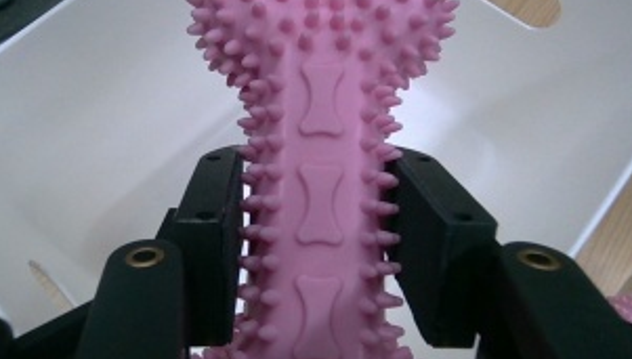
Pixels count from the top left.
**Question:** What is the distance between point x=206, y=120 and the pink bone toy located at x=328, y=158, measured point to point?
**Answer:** Best guess: 8.7 inches.

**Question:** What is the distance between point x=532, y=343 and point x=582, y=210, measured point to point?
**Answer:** Best guess: 4.6 inches.

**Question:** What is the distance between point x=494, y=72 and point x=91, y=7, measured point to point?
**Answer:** Best guess: 8.8 inches.

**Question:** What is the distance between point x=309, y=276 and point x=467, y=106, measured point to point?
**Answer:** Best guess: 10.2 inches.

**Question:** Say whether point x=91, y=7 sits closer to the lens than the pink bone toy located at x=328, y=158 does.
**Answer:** no

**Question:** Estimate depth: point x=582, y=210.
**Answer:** Point x=582, y=210 sits about 6.2 inches away.

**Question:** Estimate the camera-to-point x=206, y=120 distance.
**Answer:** Depth: 11.3 inches.

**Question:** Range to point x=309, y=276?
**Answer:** It's about 3.0 inches away.

